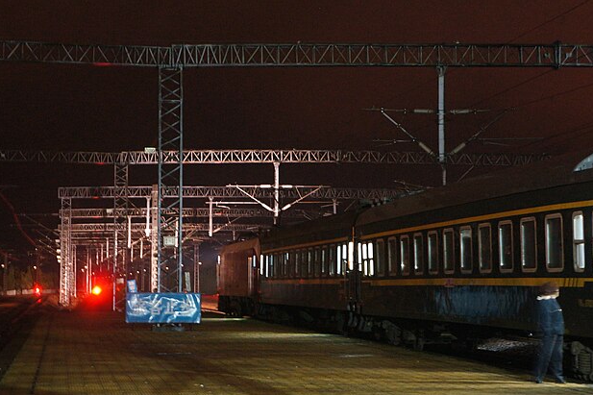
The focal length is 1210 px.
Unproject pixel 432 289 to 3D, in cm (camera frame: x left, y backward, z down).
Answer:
(-285, -2518, 192)

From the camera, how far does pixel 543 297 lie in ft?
57.5

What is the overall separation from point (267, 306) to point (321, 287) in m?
11.4

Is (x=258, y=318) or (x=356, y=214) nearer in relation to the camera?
(x=356, y=214)

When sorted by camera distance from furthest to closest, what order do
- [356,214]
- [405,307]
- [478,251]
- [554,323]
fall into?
[356,214], [405,307], [478,251], [554,323]

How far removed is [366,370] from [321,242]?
16.1m

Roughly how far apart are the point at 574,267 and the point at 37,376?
875 centimetres

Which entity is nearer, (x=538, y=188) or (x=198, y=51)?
(x=538, y=188)

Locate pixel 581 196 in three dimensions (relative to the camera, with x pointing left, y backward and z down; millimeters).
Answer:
(-4242, -17951, -14)

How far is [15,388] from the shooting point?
1767 cm

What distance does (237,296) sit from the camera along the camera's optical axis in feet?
172

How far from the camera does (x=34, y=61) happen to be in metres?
37.6

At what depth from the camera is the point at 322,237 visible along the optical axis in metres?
36.2

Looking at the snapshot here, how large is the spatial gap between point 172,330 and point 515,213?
1811cm

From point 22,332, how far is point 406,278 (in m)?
18.5

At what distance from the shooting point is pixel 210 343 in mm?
29062

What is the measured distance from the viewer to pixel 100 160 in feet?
213

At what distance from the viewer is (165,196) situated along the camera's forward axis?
65204 mm

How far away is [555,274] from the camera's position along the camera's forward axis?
1894 centimetres

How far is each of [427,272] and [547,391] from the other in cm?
914

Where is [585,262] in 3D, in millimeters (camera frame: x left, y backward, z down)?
(-4273, -17845, 965)

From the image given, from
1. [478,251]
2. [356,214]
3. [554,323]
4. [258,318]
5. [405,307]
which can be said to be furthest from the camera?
[258,318]
